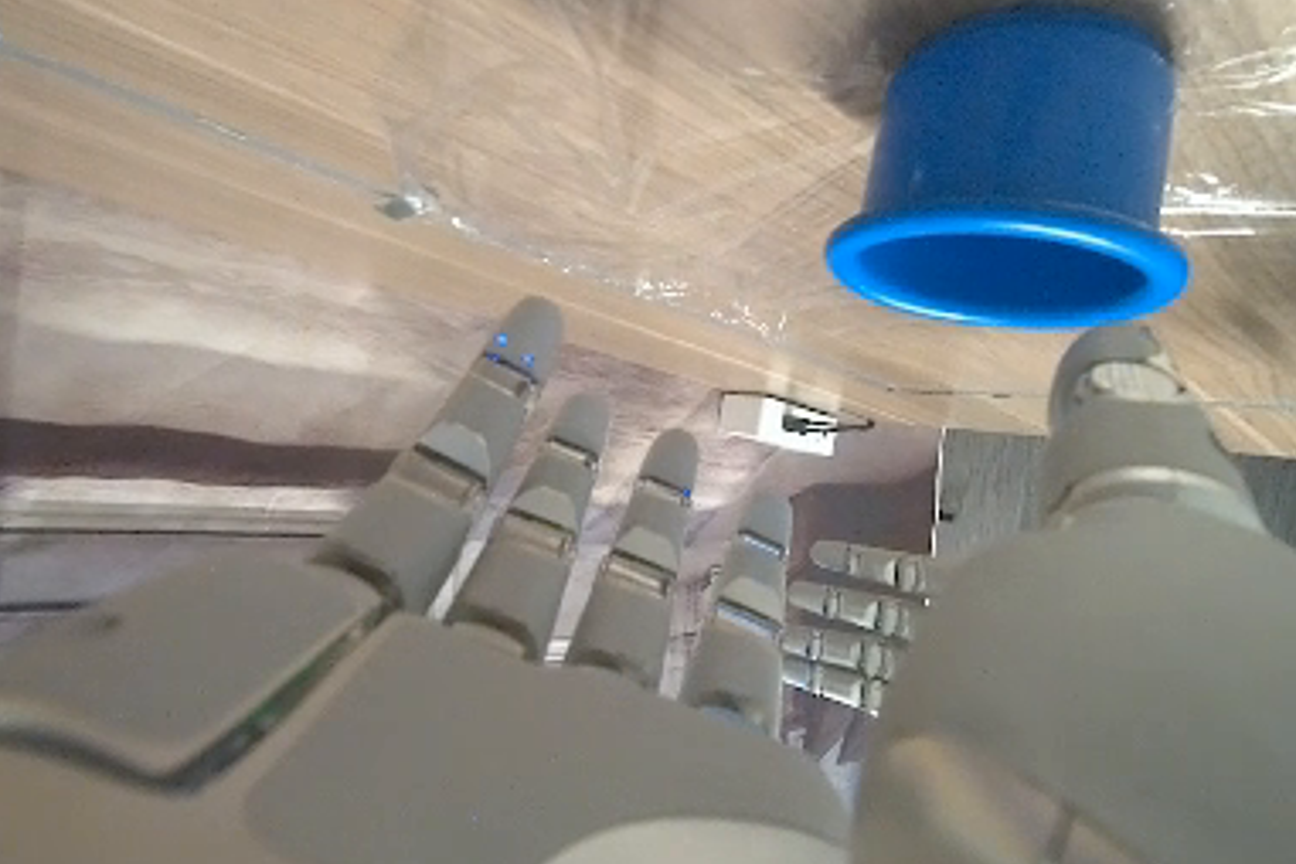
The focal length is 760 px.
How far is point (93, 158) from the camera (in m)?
0.420
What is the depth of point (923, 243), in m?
0.198
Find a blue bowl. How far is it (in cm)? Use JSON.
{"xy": [1011, 164], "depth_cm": 15.6}
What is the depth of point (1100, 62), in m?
0.155
